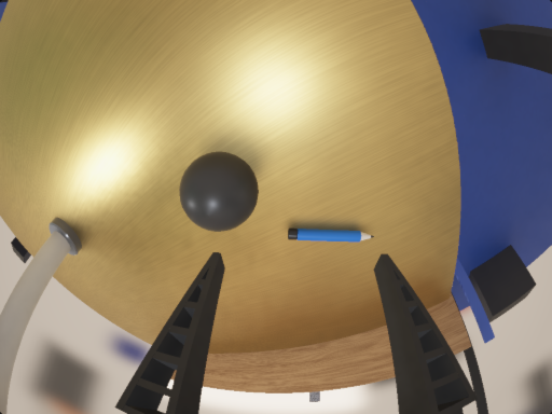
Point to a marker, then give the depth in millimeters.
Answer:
[327,235], 229 millimeters

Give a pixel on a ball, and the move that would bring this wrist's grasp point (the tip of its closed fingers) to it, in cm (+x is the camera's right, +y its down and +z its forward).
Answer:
(219, 191), offset (-5.3, -4.2, 2.7)

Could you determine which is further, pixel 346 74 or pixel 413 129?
pixel 413 129

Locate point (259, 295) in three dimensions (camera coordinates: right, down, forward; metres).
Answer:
(-0.028, 0.148, 0.335)

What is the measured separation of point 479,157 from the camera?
1025 mm

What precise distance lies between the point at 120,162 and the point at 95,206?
11.1cm

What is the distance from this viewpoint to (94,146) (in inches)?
7.15

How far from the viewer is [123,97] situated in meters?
0.152

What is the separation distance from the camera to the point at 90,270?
36.2 cm

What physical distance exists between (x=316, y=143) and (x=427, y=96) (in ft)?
0.385

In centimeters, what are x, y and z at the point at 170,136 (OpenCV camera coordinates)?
(-10.0, -6.7, 17.9)

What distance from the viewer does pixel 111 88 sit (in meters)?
0.145

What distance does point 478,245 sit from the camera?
5.112 feet

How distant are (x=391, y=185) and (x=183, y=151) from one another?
0.212 metres

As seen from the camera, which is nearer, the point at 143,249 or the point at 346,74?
the point at 346,74

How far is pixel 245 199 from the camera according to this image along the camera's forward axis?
15.4 centimetres

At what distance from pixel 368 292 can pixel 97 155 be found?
448 millimetres

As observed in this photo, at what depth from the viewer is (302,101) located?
0.158 metres

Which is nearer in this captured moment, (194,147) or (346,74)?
(346,74)
